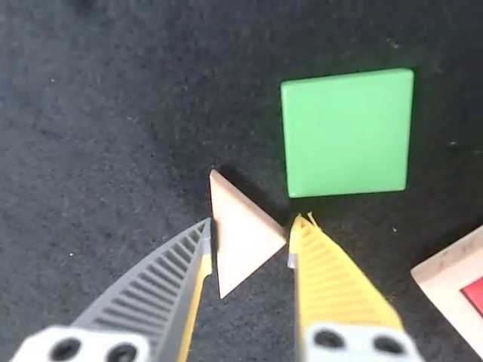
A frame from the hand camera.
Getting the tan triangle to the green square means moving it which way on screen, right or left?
Right.
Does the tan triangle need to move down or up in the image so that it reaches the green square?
Up.
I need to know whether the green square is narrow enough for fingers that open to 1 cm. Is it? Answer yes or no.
No.
